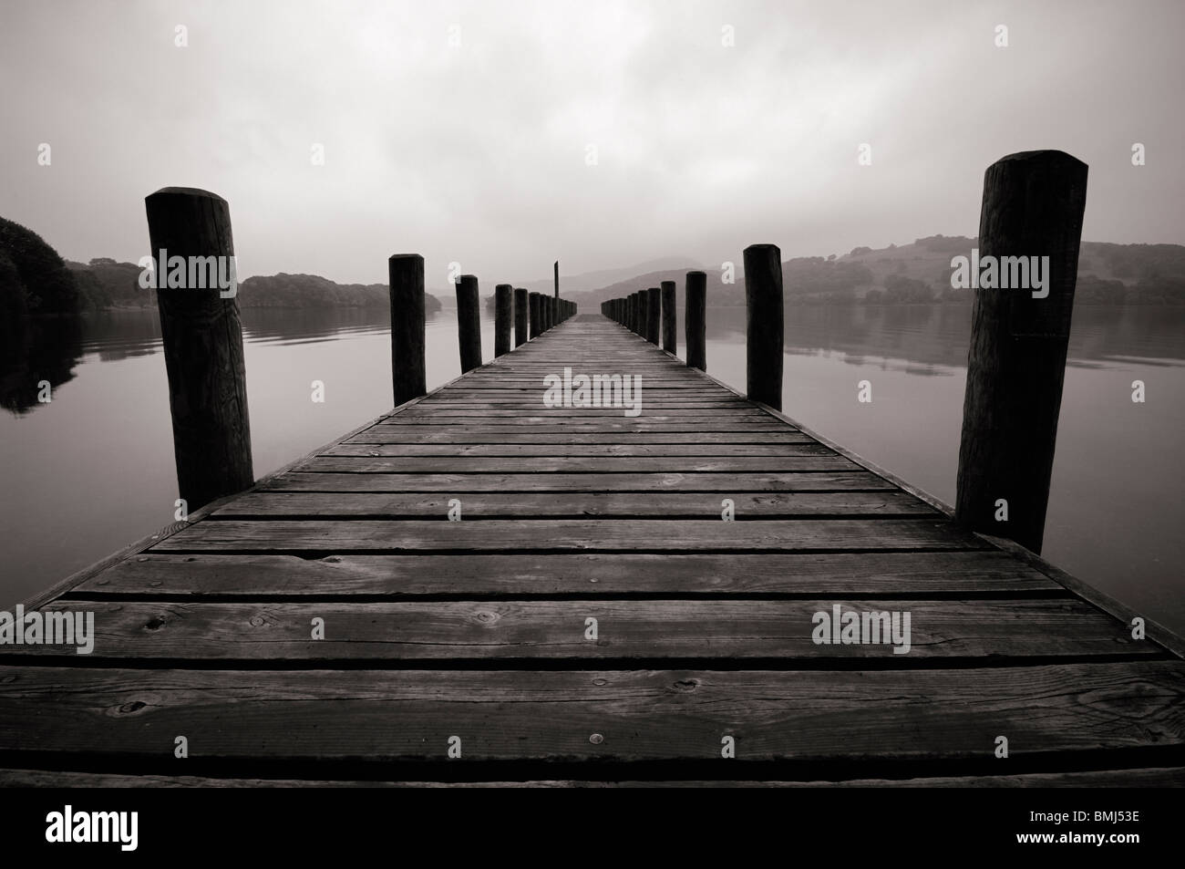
extra depth of the post with flat top @ x=1019, y=343 over the weathered wood plank @ x=614, y=627	22.1cm.
depth at the spot at x=1038, y=278	108.7cm.
sensor-to-spot at x=219, y=282 distance	130.9cm.
the spot at x=498, y=721 depth	72.3cm.
d(the post with flat top @ x=1019, y=343, the weathered wood plank @ x=614, y=627)	83.4cm.
the spot at x=338, y=721 depth (from camera)	72.3cm.
Euclidean the spot at x=338, y=721–the spot at x=1038, y=278	122.0cm.
